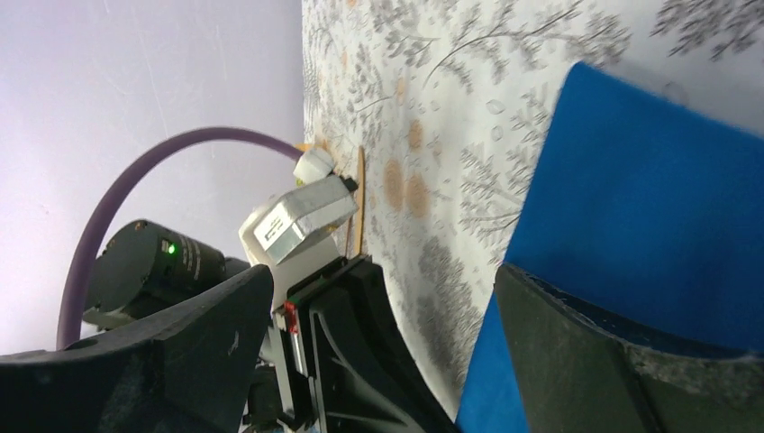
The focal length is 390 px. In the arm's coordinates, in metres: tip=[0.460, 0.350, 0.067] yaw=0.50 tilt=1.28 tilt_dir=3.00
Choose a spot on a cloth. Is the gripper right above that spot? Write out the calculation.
Cloth: pixel (436, 72)
Going straight down, the gripper lands at: (512, 249)
Error right in the picture ≈ -0.071 m
Error up in the picture ≈ 0.080 m
Picture right, in the arm's axes = (cos(yaw), sin(yaw)) = (cos(0.50), sin(0.50)) = (0.878, 0.479)
Picture up, in the arm's axes = (-sin(yaw), cos(yaw)) = (-0.479, 0.878)
Move = error right × picture right + error up × picture up = -0.071 × (0.878, 0.479) + 0.080 × (-0.479, 0.878) = (-0.101, 0.036) m
Goal = tip + move = (0.460, 0.350) + (-0.101, 0.036) = (0.359, 0.386) m
Distance to move = √((-0.101)² + 0.036²) = 0.107 m
Lined up (within 0.02 m)? 0.107 ≥ 0.02, so no
